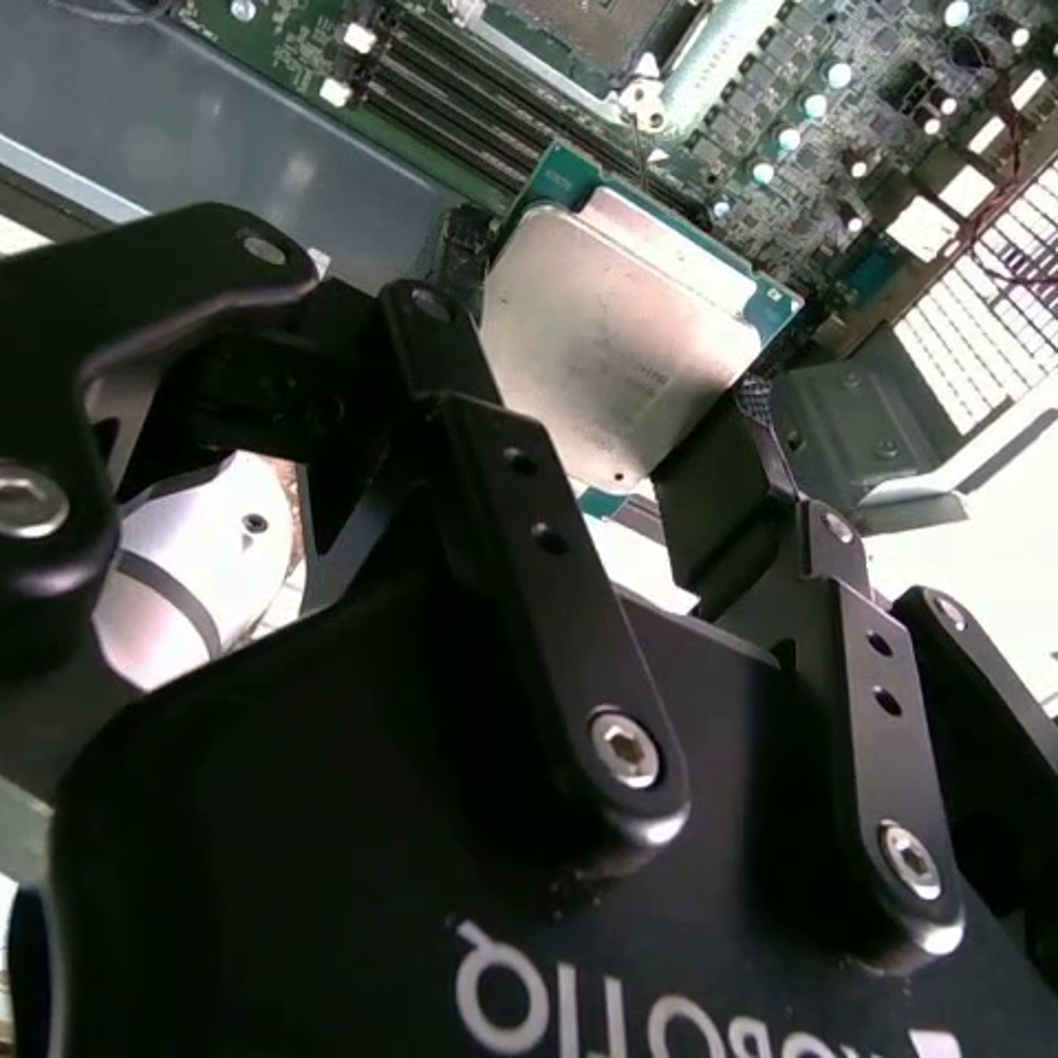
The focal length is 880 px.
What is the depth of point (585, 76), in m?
0.316
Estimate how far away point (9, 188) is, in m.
0.194
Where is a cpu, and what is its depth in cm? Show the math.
Position in the image: (631, 353)
Edge pixels: (491, 257), (711, 404)
Apparent span = √((711 - 491)² + (404 - 257)²) = 265 px
Physical span ≈ 4.8 cm
Depth = focal length · physical span / apparent span = 880 · 4.8 / 265 = 15.9 cm
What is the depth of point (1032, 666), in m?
0.564
